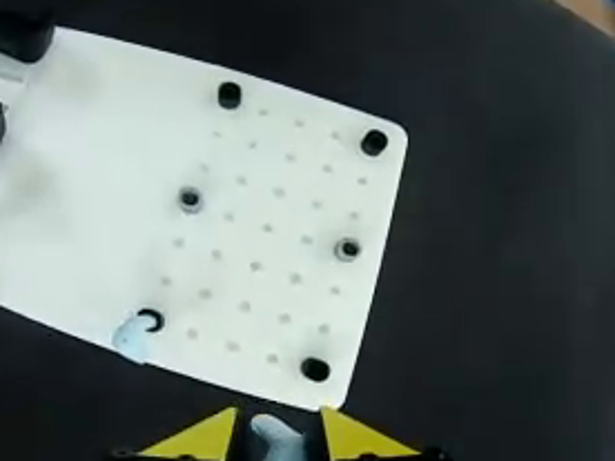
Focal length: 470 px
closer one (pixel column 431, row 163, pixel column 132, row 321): pixel column 132, row 321
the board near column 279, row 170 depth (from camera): 23.9 cm
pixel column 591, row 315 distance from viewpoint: 26.4 cm
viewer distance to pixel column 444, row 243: 25.3 cm
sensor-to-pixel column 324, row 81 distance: 26.2 cm
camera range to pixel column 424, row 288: 24.5 cm
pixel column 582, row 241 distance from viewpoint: 27.4 cm
